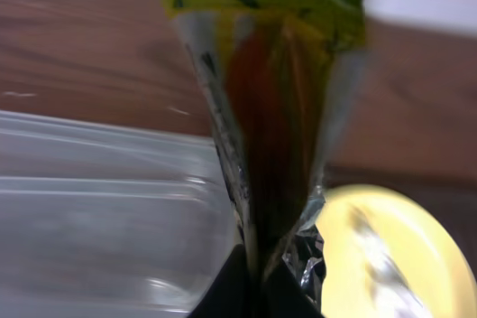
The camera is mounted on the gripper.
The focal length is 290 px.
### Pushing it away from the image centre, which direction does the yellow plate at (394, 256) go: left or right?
right

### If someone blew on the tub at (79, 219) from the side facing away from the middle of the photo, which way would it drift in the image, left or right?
right

